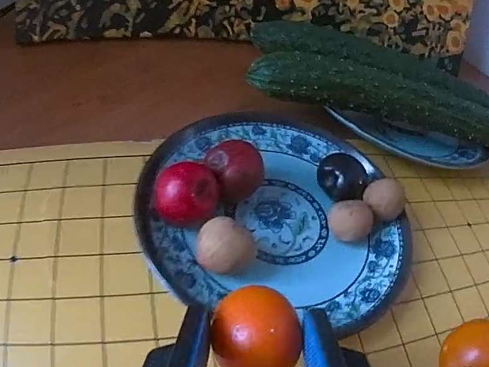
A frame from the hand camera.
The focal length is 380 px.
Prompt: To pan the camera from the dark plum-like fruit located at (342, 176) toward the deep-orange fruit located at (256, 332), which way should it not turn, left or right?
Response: right

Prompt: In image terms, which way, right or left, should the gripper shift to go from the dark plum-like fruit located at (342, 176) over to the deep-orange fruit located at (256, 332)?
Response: left

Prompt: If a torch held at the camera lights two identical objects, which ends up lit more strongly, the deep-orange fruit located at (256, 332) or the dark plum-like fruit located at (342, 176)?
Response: the deep-orange fruit

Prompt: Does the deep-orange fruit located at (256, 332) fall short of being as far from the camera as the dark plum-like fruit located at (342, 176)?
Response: yes

